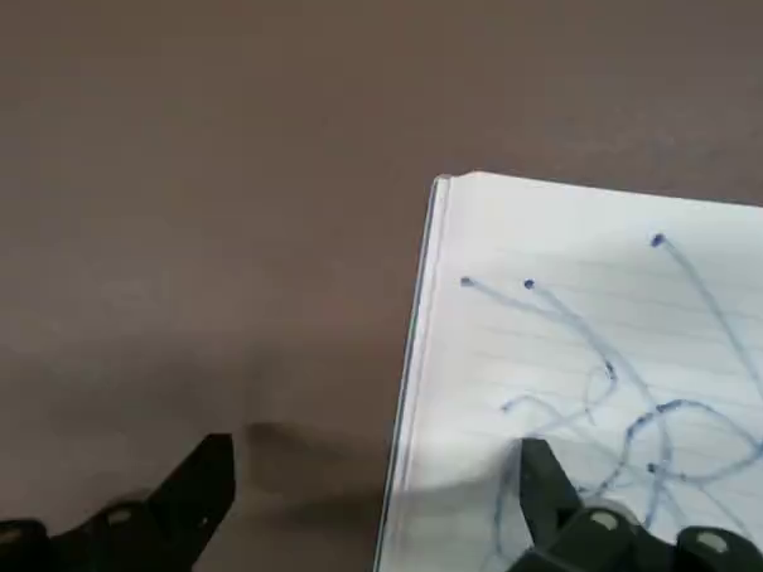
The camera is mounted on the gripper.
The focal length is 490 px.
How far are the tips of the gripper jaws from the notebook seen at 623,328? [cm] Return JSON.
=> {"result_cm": 8.3}
